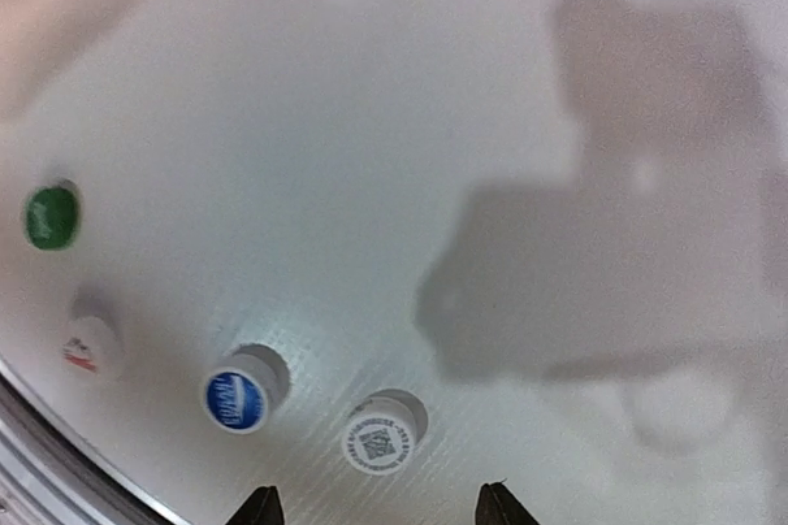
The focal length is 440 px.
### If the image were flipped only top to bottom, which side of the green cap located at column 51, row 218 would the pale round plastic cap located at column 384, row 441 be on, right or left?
right

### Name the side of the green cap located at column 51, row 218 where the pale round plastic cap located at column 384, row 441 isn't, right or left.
left

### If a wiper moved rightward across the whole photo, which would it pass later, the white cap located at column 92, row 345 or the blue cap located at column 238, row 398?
the blue cap

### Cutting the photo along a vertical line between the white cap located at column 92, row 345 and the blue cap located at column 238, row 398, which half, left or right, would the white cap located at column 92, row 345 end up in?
left

